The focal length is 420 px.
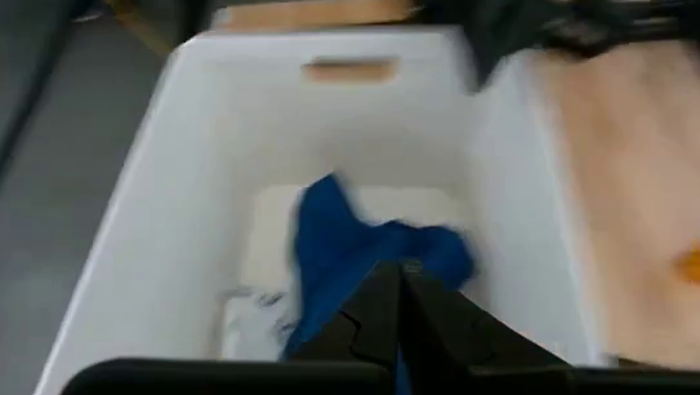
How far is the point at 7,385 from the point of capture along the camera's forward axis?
1198 millimetres

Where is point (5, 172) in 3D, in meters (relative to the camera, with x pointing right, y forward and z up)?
(-1.403, 1.665, 0.102)

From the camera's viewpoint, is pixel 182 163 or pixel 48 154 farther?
pixel 48 154

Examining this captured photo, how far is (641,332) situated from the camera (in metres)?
0.420

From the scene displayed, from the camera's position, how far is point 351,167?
49.6 centimetres

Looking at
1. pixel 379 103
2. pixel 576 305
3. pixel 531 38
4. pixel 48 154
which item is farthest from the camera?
pixel 48 154

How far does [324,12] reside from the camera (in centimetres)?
65.2

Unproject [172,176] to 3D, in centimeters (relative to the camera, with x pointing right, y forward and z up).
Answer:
(-14.3, 33.4, 1.7)

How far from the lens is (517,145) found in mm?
343

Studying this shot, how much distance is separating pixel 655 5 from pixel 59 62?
235.5 cm

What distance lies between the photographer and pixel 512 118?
0.357m

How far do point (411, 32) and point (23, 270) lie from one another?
163.9 cm

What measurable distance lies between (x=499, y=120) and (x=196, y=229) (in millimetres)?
294

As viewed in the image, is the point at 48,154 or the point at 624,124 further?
the point at 48,154

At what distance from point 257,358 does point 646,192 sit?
1.613 feet

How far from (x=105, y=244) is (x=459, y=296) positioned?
0.250 meters

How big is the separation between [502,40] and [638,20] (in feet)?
1.717

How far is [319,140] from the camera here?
1.502ft

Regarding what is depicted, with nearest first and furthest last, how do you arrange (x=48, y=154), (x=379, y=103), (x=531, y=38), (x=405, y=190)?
(x=531, y=38), (x=379, y=103), (x=405, y=190), (x=48, y=154)

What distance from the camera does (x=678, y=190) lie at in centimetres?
50.9

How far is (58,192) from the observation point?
1.597 m

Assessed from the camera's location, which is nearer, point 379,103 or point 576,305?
point 576,305

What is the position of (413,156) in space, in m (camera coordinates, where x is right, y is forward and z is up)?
(0.072, 0.478, 0.046)
